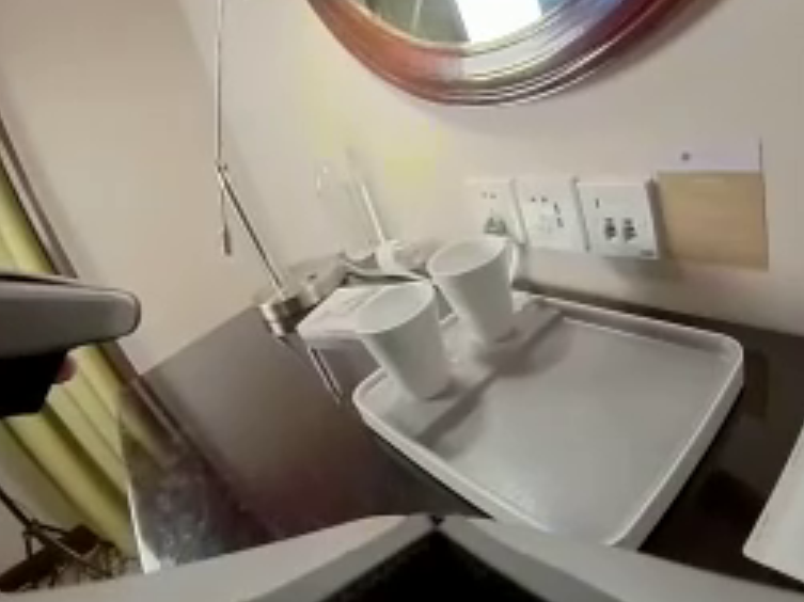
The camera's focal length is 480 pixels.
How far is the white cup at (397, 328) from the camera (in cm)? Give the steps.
Real size ≈ 11.0 cm
Endpoints: (390, 286), (410, 396)
Size in the image = sqrt((410 - 390)^2 + (396 - 286)^2) = 112 px
Depth = focal length * real size / size in the image = 480 * 11.0 / 112 = 47.1 cm
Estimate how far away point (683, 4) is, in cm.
32.6
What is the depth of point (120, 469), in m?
1.31
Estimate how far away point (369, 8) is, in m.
0.62
